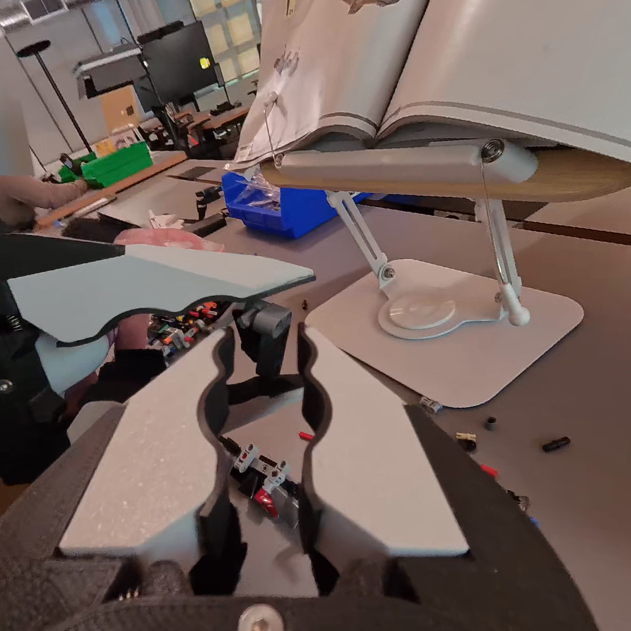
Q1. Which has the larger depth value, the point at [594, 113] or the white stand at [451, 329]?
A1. the white stand at [451, 329]

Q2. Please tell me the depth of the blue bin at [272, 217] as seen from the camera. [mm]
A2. 652mm

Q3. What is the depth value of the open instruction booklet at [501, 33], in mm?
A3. 222mm

